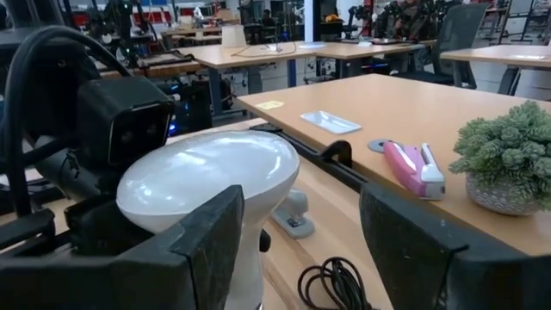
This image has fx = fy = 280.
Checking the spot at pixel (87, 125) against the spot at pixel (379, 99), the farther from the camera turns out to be the spot at pixel (379, 99).
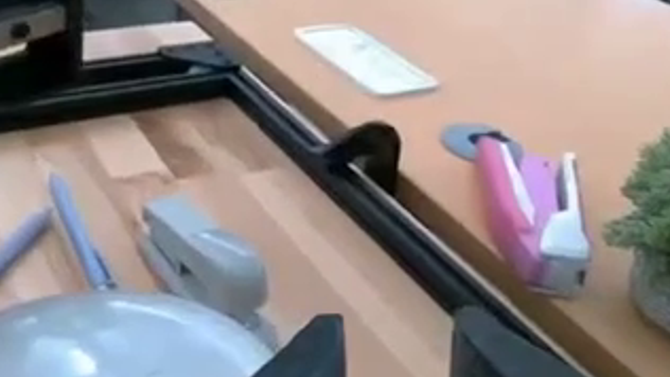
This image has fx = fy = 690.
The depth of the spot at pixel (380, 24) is 0.86 m.
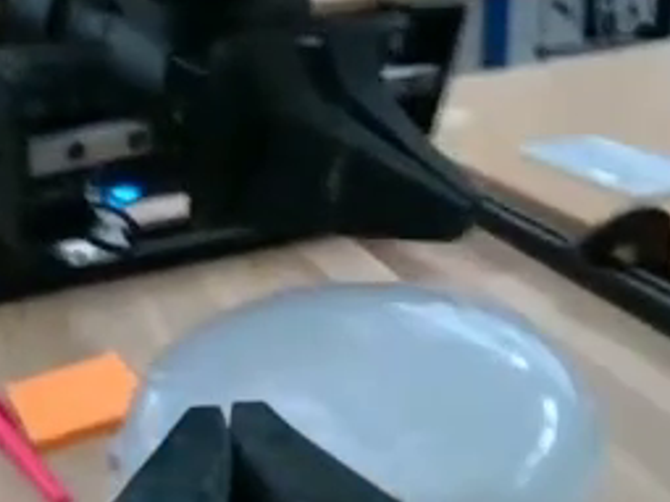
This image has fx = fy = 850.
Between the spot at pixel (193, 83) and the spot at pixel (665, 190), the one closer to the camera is the spot at pixel (193, 83).
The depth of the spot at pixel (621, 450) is 0.44 m.
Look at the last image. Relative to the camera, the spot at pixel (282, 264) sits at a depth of 0.67 m.
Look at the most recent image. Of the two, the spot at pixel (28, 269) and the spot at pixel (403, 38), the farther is the spot at pixel (28, 269).
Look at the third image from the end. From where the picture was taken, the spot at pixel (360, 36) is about 3.16 m away.
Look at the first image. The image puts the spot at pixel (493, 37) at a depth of 3.41 m.
